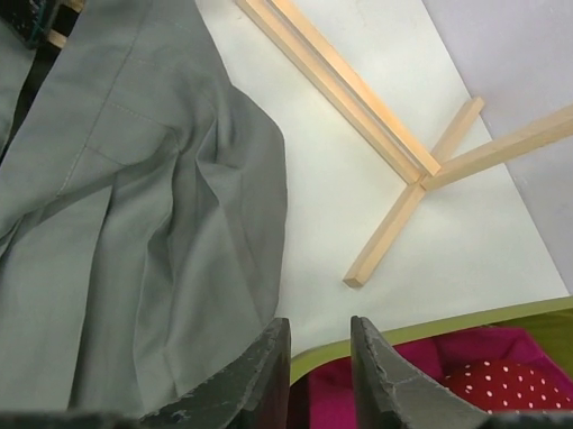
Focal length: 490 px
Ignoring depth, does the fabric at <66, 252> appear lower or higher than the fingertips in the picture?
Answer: Higher
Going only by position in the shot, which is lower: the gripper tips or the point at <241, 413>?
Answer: The point at <241, 413>
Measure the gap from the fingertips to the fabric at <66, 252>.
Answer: Roughly 25.9 cm
